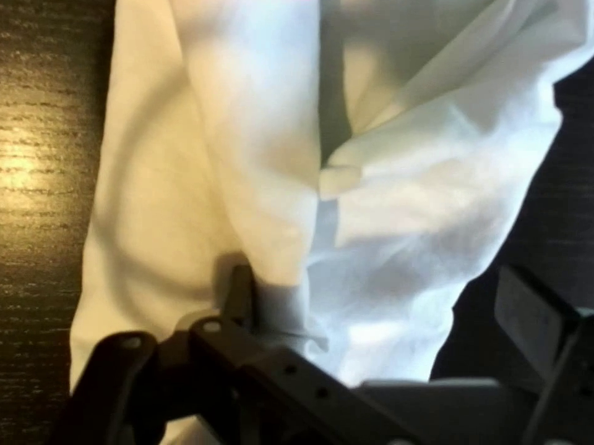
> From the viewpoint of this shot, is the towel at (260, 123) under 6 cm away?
no
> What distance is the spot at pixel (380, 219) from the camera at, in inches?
Around 6.2 in.
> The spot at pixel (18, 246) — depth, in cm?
Its depth is about 18.0 cm.
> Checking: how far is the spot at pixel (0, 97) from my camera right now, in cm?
Roughly 16.7 cm.
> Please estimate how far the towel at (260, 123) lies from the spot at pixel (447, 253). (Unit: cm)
Approximately 8.2 cm.
